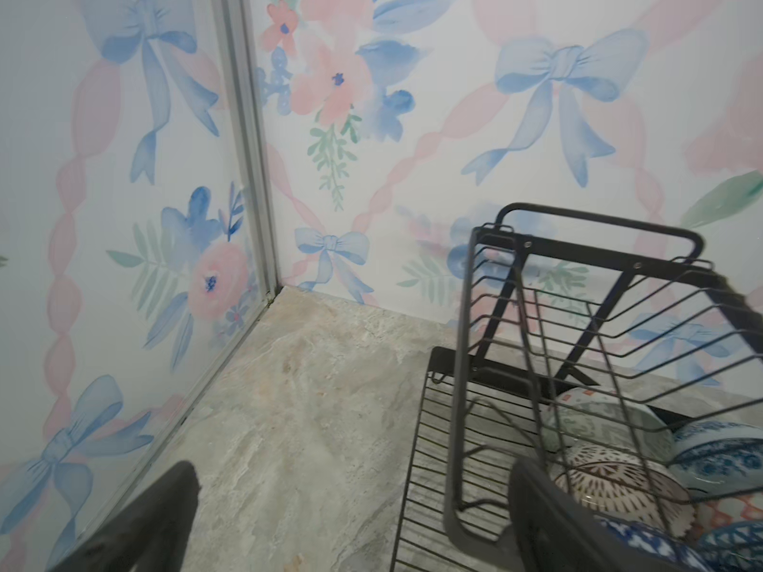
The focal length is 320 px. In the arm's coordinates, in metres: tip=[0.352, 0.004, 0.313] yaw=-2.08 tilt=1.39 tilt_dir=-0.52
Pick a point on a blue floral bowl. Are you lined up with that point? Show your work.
Blue floral bowl: pixel (711, 471)
Going straight down, the gripper lands: below the picture
Offset right in the picture ~ 0.376 m
Offset up in the picture ~ 0.107 m
Picture right, in the arm's axes = (cos(yaw), sin(yaw)) = (cos(-2.08), sin(-2.08)) = (-0.487, -0.873)
Picture up, in the arm's axes = (-sin(yaw), cos(yaw)) = (0.873, -0.487)
Move = offset right * picture right + offset up * picture up = 0.376 * (-0.487, -0.873) + 0.107 * (0.873, -0.487) = (-0.090, -0.380) m
Goal = tip + move = (0.352, 0.004) + (-0.090, -0.380) = (0.262, -0.376) m
Length of the move = sqrt((-0.090)**2 + (-0.380)**2) = 0.391 m
Lined up (within 0.02 m)? 0.391 >= 0.02, so no
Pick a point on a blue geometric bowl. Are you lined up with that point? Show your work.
Blue geometric bowl: pixel (642, 537)
Going straight down, the gripper lands: below the picture
Offset right in the picture ~ 0.238 m
Offset up in the picture ~ 0.045 m
Picture right, in the arm's axes = (cos(yaw), sin(yaw)) = (cos(-2.08), sin(-2.08)) = (-0.487, -0.873)
Picture up, in the arm's axes = (-sin(yaw), cos(yaw)) = (0.873, -0.487)
Move = offset right * picture right + offset up * picture up = 0.238 * (-0.487, -0.873) + 0.045 * (0.873, -0.487) = (-0.077, -0.230) m
Goal = tip + move = (0.352, 0.004) + (-0.077, -0.230) = (0.275, -0.226) m
Length of the move = sqrt((-0.077)**2 + (-0.230)**2) = 0.243 m
Lined up (within 0.02 m)? 0.243 >= 0.02, so no
